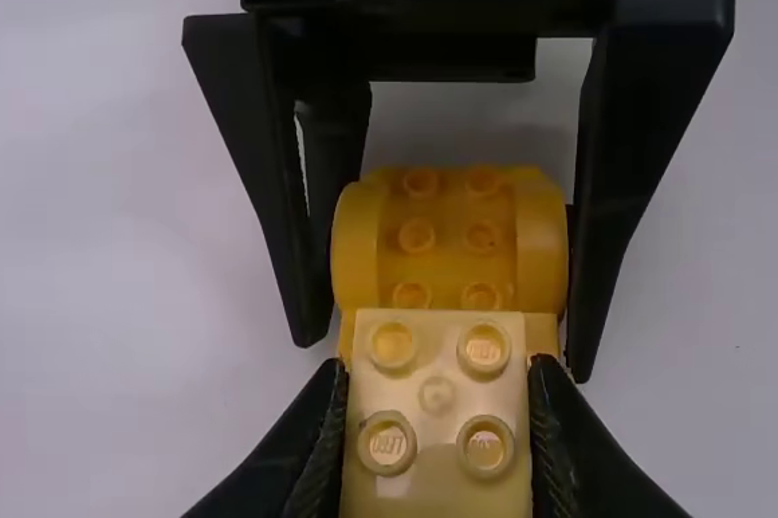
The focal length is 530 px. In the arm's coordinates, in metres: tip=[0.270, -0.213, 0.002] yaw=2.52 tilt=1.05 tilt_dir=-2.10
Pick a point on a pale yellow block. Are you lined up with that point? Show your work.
Pale yellow block: pixel (437, 412)
Spot straight below the gripper: (426, 391)
Error right in the image ≈ 0.003 m
Error up in the image ≈ -0.005 m
Image right, in the arm's axes = (cos(yaw), sin(yaw)) = (cos(2.52), sin(2.52)) = (-0.813, 0.582)
Image up, in the arm's axes = (-sin(yaw), cos(yaw)) = (-0.582, -0.813)
Move = error right * image right + error up * image up = 0.003 * (-0.813, 0.582) + (-0.005) * (-0.582, -0.813) = (0.000, 0.006) m
New position = tip + move = (0.270, -0.213) + (0.000, 0.006) = (0.270, -0.207) m
Distance to move = sqrt(0.000^2 + 0.006^2) = 0.006 m
Lined up (within 0.02 m)? 0.006 < 0.02, so yes
